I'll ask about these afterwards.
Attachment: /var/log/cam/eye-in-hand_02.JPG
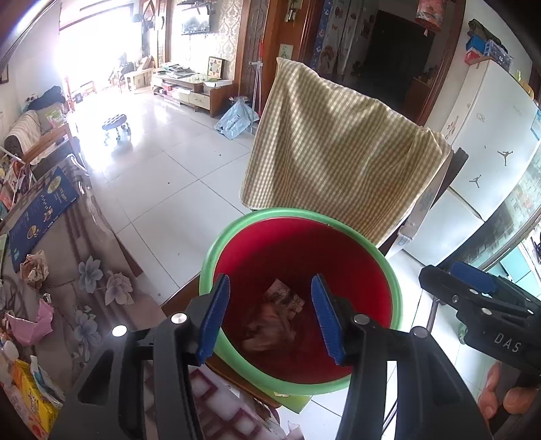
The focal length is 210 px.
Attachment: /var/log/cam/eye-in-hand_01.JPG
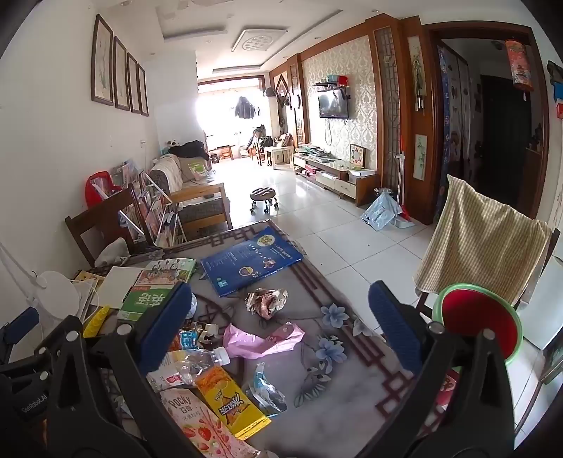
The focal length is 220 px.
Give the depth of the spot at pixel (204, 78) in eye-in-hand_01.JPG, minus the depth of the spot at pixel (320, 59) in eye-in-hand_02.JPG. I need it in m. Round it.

2.44 m

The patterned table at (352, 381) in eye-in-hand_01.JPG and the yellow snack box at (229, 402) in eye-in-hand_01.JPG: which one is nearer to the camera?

the yellow snack box

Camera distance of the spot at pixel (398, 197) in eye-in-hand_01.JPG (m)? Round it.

roughly 2.04 m

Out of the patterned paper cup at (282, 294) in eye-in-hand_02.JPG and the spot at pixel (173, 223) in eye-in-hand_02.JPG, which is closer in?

the patterned paper cup at (282, 294) in eye-in-hand_02.JPG

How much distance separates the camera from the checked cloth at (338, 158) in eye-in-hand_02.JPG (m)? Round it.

roughly 0.41 m

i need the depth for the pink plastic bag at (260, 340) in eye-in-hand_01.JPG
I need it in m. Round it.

roughly 0.35 m

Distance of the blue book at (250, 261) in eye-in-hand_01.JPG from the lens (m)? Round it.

roughly 0.60 m

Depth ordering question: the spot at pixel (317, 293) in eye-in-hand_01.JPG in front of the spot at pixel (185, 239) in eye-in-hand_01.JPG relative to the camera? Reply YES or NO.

YES

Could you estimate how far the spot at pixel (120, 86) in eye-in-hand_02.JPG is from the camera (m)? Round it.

roughly 2.69 m

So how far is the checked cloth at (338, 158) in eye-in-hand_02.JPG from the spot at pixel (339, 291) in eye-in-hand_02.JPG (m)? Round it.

roughly 0.27 m

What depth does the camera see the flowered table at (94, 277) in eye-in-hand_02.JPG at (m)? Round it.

roughly 0.23 m

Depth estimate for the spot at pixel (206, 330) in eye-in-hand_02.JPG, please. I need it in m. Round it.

roughly 0.07 m

